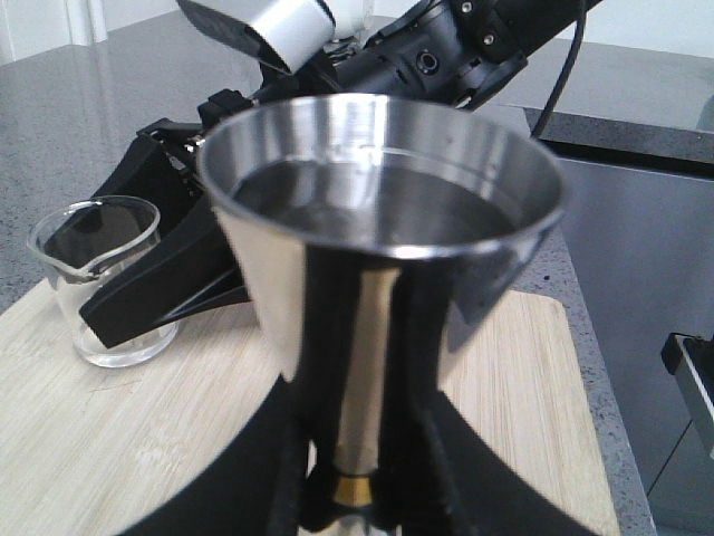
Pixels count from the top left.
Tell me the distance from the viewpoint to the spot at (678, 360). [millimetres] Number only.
437
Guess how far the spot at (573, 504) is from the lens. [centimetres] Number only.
20.7
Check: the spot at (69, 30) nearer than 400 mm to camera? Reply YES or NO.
NO.
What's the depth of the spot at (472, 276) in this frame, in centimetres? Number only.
6.3
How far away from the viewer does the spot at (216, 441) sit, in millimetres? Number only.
216
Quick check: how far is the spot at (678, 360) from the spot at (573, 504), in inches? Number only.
11.3
